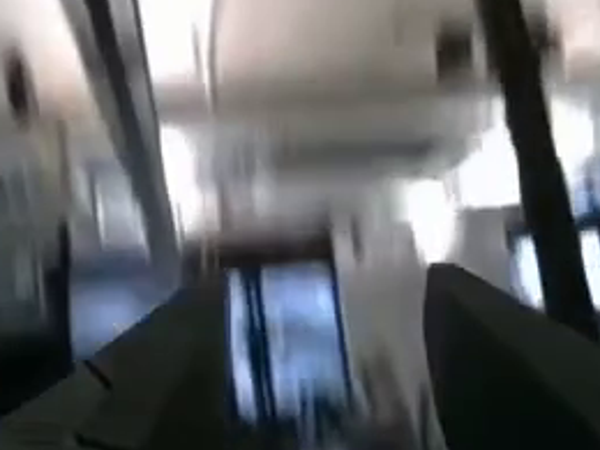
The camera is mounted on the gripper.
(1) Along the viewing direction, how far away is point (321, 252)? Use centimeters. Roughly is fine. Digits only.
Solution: 329
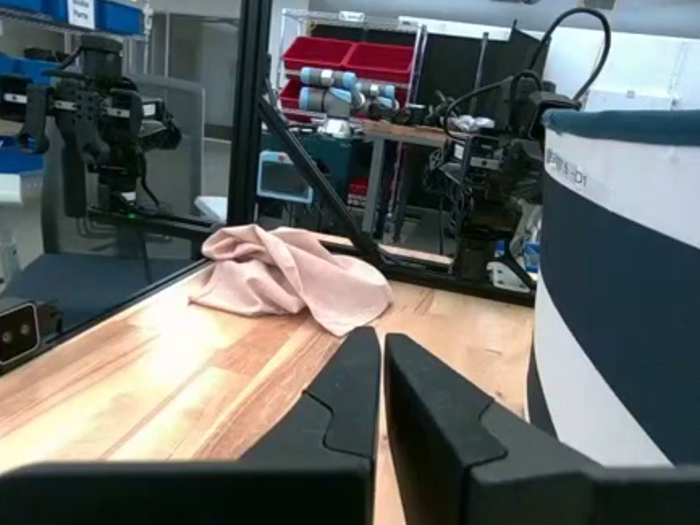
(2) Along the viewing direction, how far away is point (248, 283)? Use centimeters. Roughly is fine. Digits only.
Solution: 61
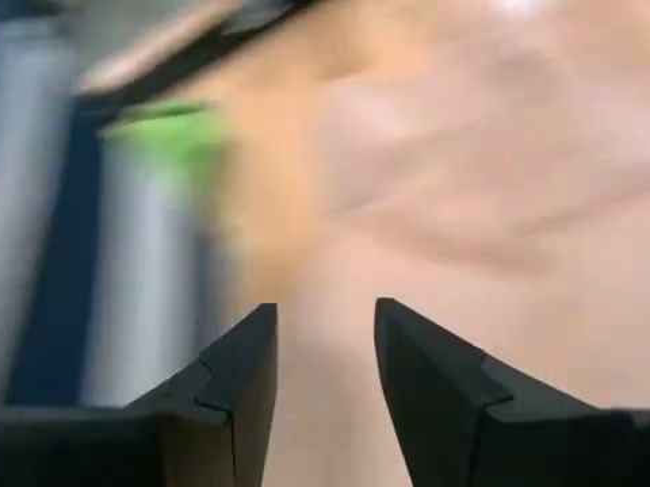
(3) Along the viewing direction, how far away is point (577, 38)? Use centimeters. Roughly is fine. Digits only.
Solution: 36
